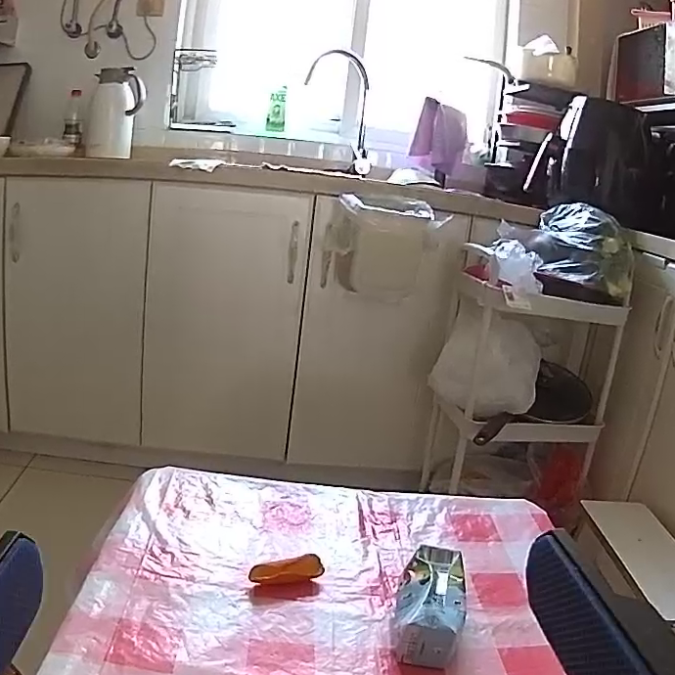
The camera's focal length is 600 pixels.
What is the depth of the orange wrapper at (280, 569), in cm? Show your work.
Physical size ≈ 7.1 cm
Edges: (249, 573), (323, 565)
Size in pixels = √((323 − 249)² + (573 − 565)²) = 74 px
Distance from the camera = focal length × physical size ÷ size in pixels = 600 × 7.1 ÷ 74 = 57.6 cm
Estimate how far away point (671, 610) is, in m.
0.731
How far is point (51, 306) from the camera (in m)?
1.390
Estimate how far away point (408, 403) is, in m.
1.432
